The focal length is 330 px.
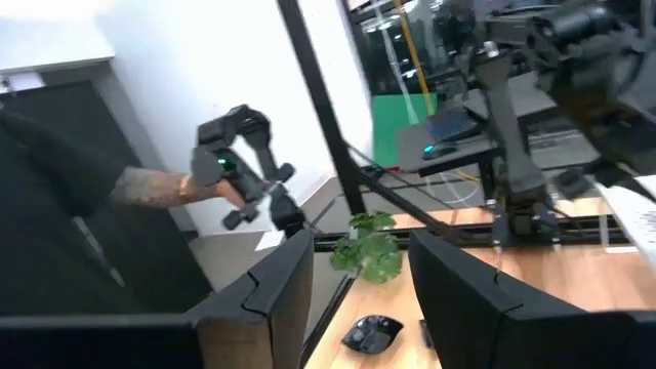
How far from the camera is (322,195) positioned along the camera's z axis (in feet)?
13.418

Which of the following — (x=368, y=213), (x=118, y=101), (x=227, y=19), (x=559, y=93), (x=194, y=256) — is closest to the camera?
(x=559, y=93)

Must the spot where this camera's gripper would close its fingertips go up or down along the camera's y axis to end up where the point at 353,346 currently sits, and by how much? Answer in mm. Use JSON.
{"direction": "down", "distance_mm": 263}

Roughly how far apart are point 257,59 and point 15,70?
6.707 feet

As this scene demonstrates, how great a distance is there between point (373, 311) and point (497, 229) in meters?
0.336

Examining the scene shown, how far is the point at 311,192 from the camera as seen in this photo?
367.9 centimetres

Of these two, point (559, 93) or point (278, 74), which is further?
point (278, 74)

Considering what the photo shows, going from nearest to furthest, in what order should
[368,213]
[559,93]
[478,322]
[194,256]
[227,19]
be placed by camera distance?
[478,322]
[559,93]
[368,213]
[194,256]
[227,19]

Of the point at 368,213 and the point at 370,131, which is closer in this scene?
the point at 368,213

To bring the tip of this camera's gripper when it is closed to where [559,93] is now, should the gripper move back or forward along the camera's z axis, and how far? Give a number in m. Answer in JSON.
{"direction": "forward", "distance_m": 0.270}

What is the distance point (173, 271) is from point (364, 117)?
8.128 ft

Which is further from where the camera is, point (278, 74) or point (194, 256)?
point (278, 74)

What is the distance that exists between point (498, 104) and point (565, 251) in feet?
1.039

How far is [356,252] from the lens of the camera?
28.98 inches

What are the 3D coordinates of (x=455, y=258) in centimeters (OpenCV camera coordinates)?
(3.0, 1.8, 8.1)

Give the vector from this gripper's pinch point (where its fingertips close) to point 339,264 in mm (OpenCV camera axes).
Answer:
(2, 164, 640)

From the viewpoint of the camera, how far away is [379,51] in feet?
12.197

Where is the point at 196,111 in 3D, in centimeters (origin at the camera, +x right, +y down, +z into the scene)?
(-144.3, -76.0, 345.9)

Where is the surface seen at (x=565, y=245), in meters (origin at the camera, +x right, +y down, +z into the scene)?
(0.461, 0.123, 0.657)

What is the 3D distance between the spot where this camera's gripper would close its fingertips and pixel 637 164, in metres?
0.390

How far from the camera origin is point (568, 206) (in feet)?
2.504

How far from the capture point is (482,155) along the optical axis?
111.1 cm

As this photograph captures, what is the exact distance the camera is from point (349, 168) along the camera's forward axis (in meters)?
0.797

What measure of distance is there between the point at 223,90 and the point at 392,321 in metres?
3.180

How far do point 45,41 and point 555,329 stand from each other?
13.849 ft

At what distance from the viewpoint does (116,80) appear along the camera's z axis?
11.624ft

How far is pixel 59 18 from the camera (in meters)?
3.152
